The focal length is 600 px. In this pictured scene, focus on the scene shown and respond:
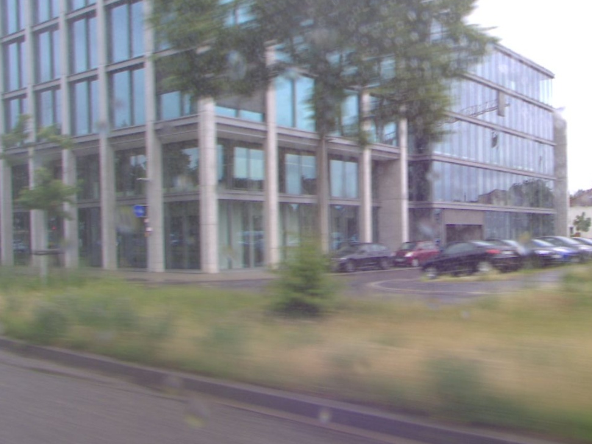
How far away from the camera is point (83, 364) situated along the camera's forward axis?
8.22 m

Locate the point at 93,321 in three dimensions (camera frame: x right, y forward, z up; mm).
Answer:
(-2828, 9198, -1376)

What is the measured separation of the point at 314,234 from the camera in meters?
10.9

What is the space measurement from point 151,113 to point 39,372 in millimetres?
26613

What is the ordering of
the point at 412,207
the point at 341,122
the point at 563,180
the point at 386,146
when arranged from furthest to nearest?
the point at 563,180
the point at 412,207
the point at 386,146
the point at 341,122

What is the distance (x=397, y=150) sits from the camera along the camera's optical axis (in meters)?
40.6

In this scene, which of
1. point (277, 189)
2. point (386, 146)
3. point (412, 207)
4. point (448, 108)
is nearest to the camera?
point (448, 108)

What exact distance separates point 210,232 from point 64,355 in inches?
848

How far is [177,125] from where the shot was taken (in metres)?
31.9

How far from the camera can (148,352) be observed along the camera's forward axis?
7.74m

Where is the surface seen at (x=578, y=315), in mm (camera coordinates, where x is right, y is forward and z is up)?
(4825, 9591, -1530)

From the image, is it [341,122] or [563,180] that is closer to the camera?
[341,122]

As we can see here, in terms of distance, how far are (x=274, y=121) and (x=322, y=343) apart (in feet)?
87.6

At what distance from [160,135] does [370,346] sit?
2866 centimetres

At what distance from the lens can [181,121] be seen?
3169 cm

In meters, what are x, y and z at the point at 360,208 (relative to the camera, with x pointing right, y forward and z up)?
(4.17, 38.29, 0.82)

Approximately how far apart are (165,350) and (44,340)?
9.00 ft

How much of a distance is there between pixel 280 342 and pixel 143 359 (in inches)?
63.2

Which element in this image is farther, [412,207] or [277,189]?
[412,207]

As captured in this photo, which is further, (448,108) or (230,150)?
(230,150)

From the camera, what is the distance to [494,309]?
10400 millimetres

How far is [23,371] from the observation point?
7932mm

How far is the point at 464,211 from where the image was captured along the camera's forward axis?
1837 inches
